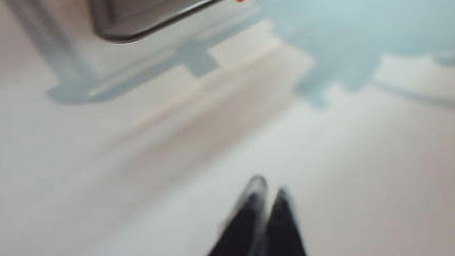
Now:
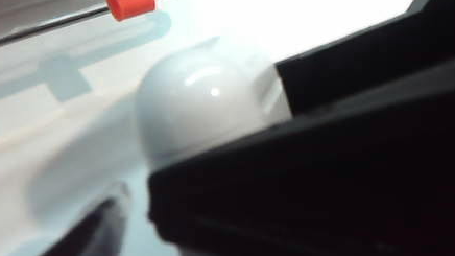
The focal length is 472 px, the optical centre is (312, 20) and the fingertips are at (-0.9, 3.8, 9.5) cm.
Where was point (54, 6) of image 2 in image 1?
out of view
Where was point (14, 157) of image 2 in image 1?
[169, 123]
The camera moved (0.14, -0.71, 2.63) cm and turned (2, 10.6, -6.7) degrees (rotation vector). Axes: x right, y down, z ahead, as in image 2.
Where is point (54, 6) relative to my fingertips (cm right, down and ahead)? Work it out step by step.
In image 1: out of view, so can't triangulate
Depth ≈ 17.8 cm
Right of the camera = (x − centre x) × depth ÷ focal length = (54 − 312) × 17.8 ÷ 472 = -9.7 cm
Down from the camera = (y − centre y) × depth ÷ focal length = (6 − 20) × 17.8 ÷ 472 = -0.5 cm
From the fingertips = (right, down, depth) − fingertips = (-9.7, -0.5, 17.8) − (-0.9, 3.8, 9.5) = (-8.8, -4.3, 8.3) cm
Would the fingertips close on that exact spot? no
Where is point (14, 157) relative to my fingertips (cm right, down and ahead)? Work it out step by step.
In image 1: (169, 123)
Lens distortion: small
Without the rotation = (169, 123) rotated by (-2, -10.6, 6.7) degrees = (52, 125)
Shift in x = 52 − 14 = 38 px
Pixels from centre = 52 − 312 = -260 px
Depth = (focal length × move right − pixels from centre × move ahead) ÷ shift = (472 × 0.14 − (-260) × 2.63) ÷ 38 = (66.08 − (-683.8)) ÷ 38 = 749.88 ÷ 38 = 19.7 cm
Right of the camera = (x − centre x) × depth ÷ focal length = (14 − 312) × 19.7 ÷ 472 = -12.4 cm
Down from the camera = (y − centre y) × depth ÷ focal length = (157 − 20) × 19.7 ÷ 472 = 5.7 cm
From the fingertips = (right, down, depth) − fingertips = (-12.4, 5.7, 19.7) − (-0.9, 3.8, 9.5) = (-11.5, 1.9, 10.2) cm
Would the fingertips close on that exact spot? no
